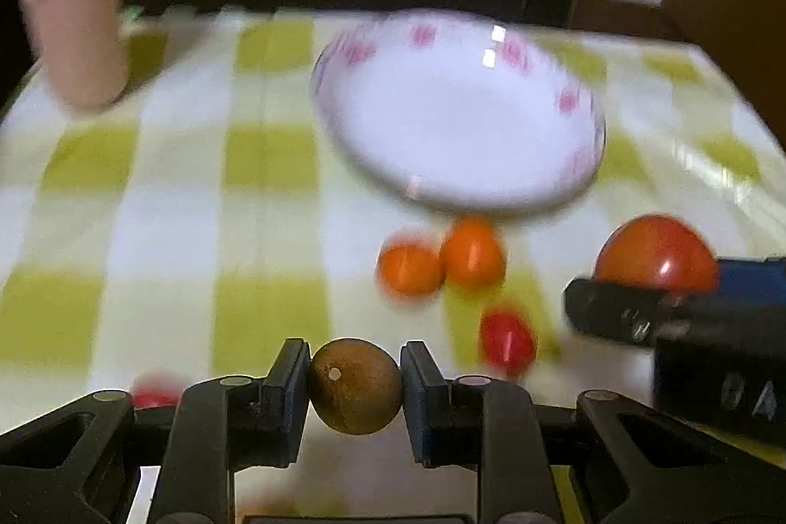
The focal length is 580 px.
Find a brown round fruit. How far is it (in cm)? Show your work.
Location: (353, 378)
Edges: (355, 339), (355, 434)
Size in the image = 434 − 339 = 95 px
True size ≈ 2.5 cm
Depth = focal length × true size / size in the image = 580 × 2.5 / 95 = 15.3 cm
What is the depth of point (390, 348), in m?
0.270
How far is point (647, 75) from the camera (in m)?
0.422
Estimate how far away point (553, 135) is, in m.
0.365
